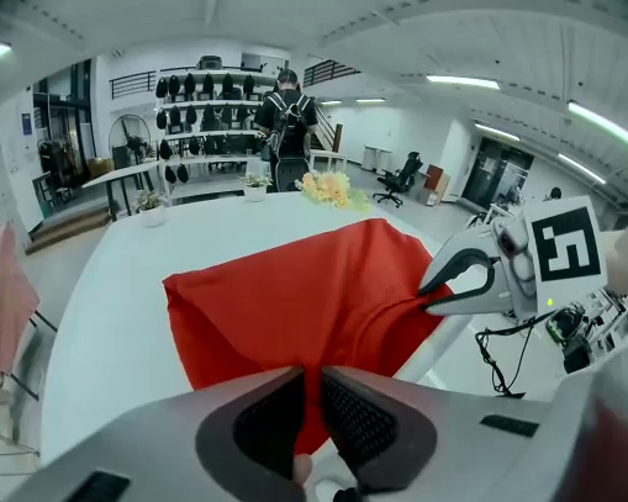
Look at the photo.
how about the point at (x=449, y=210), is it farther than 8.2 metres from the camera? no
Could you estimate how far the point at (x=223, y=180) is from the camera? 2.94 metres
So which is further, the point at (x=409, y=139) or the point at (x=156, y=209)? the point at (x=409, y=139)
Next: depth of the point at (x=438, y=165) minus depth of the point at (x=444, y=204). -0.67 metres
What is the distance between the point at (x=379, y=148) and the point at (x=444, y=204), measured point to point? 2.51 metres
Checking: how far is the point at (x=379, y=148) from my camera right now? 5.16 metres
